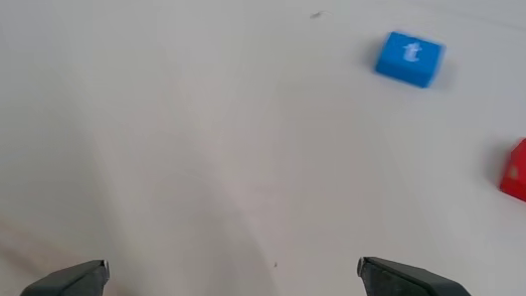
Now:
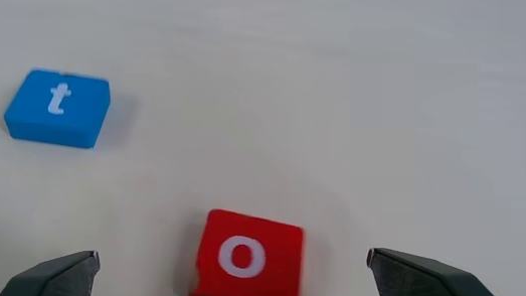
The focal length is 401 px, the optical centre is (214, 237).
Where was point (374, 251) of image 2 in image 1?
on the gripper
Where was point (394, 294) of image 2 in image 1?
on the gripper
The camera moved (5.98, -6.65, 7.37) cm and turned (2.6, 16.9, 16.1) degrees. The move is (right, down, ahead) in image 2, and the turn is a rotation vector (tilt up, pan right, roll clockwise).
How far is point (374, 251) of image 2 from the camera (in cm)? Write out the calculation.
Same point in image 1: it moves with the camera, so can't triangulate
Depth by eye ≈ 10.1 cm
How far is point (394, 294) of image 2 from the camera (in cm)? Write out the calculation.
Same point in image 1: it moves with the camera, so can't triangulate
Depth by eye ≈ 9.1 cm
